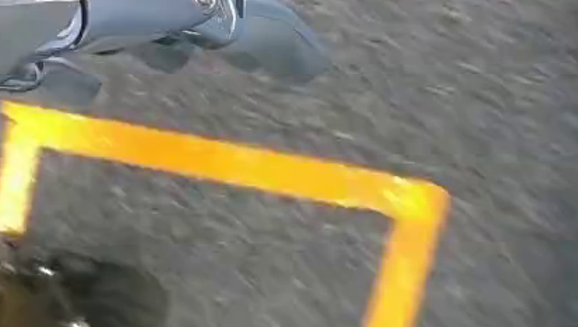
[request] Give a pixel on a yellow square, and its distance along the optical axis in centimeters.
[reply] (207, 165), 54.8cm
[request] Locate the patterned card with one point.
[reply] I can't find the patterned card in this picture.
